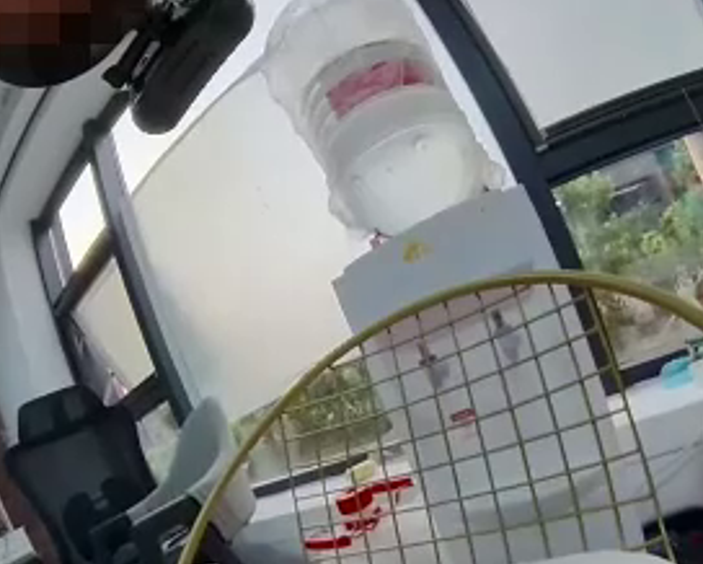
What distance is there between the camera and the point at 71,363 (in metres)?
2.271

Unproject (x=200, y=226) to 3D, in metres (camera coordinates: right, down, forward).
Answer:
(-0.646, -0.258, 1.720)

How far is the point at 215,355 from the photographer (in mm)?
1699

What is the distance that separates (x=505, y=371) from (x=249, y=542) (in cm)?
126.6

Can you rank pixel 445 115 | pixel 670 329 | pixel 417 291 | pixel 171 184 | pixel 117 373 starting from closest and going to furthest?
pixel 417 291
pixel 445 115
pixel 670 329
pixel 171 184
pixel 117 373

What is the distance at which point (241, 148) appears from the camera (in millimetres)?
1596

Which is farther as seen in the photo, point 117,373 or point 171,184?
point 117,373

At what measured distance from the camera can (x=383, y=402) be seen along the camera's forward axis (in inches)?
16.29

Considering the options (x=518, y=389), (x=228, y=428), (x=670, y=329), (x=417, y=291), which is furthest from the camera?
(x=670, y=329)

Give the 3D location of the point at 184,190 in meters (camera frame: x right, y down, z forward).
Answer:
(-0.732, -0.431, 1.769)

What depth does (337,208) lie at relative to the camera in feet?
2.208

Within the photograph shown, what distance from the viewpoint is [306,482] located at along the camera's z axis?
4.386 ft

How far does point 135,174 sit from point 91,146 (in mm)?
411

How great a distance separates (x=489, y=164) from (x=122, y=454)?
1.530m

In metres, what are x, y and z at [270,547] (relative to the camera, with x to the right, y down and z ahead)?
(-0.307, 0.875, 1.109)

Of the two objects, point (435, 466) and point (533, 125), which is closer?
point (435, 466)

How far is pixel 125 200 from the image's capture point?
2.009 metres

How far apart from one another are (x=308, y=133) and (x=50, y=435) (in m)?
1.414

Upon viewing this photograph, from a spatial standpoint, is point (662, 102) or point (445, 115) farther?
point (662, 102)

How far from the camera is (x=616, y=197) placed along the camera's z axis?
99.4cm

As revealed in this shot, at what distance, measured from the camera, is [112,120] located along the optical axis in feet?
6.903

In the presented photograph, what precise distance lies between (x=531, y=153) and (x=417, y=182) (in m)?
0.585

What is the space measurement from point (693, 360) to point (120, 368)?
8.653 ft
